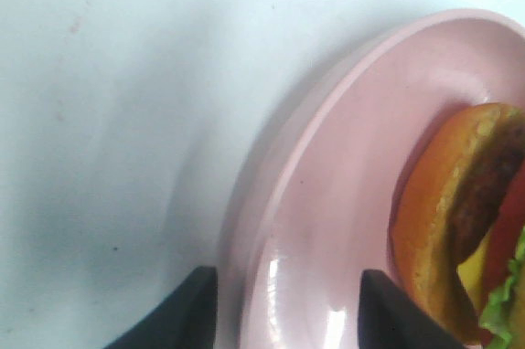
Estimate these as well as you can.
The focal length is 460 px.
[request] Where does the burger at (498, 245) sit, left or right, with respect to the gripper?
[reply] right
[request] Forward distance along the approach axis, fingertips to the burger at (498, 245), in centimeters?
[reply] 3.5
